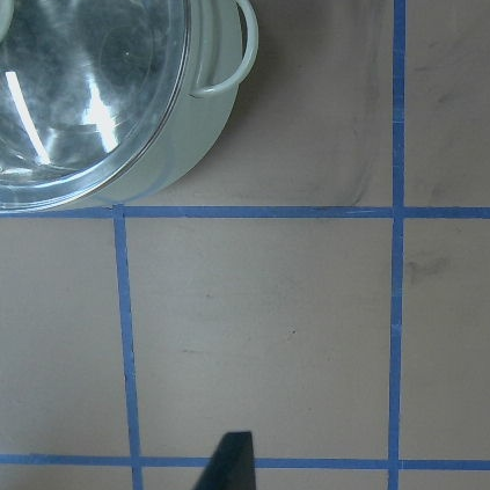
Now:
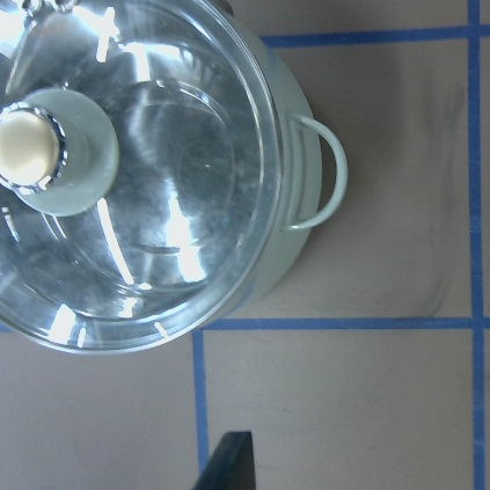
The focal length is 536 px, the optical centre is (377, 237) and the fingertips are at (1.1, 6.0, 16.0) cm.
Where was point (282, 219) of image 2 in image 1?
[191, 81]
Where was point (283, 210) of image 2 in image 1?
[192, 71]
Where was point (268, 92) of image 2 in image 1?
out of view
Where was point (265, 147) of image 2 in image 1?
[172, 2]
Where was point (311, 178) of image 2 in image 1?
[225, 48]
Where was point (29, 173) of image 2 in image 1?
out of view
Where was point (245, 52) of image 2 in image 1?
out of view
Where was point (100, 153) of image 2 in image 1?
out of view
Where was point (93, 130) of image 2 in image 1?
out of view
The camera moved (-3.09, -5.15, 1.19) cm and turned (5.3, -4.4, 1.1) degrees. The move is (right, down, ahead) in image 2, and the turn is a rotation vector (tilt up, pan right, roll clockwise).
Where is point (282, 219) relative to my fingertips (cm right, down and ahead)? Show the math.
Same point in image 1: (191, 81)
Lens distortion: small
Corrected for the turn = (191, 81) rotated by (-5.3, 4.4, -1.1) degrees = (237, 139)
Parallax in y = 139 - 219 = -80 px
Pixels from centre = 139 - 237 = -98 px
Depth = (focal length · move down - pixels from centre · move ahead) / parallax = (536 · (-5.15) - (-98) · 1.19) / (-80) = (-2760.4 - (-116.62)) / (-80) = -2643.78 / (-80) = 33.0 cm
Right of the camera = (x - centre x) · depth / focal length = (282 - 377) · 33.0 / 536 = -5.8 cm
Down from the camera = (y - centre y) · depth / focal length = (219 - 237) · 33.0 / 536 = -1.1 cm
From the fingertips = (right, down, depth) - fingertips = (-5.8, -1.1, 33.0) - (1.1, 6.0, 16.0) = (-6.9, -7.1, 17.0) cm
If I closed now, would that point be between the fingertips? no
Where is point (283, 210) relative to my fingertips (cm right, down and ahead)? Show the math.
Same point in image 1: (192, 71)
Lens distortion: small
Corrected for the turn = (192, 71) rotated by (-5.3, 4.4, -1.1) degrees = (238, 130)
Parallax in y = 130 - 210 = -80 px
Pixels from centre = 130 - 237 = -107 px
Depth = (focal length · move down - pixels from centre · move ahead) / parallax = (536 · (-5.15) - (-107) · 1.19) / (-80) = (-2760.4 - (-127.33)) / (-80) = -2633.07 / (-80) = 32.9 cm
Right of the camera = (x - centre x) · depth / focal length = (283 - 377) · 32.9 / 536 = -5.8 cm
Down from the camera = (y - centre y) · depth / focal length = (210 - 237) · 32.9 / 536 = -1.7 cm
From the fingertips = (right, down, depth) - fingertips = (-5.8, -1.7, 32.9) - (1.1, 6.0, 16.0) = (-6.9, -7.7, 16.9) cm
If I closed now, would that point be between the fingertips? no
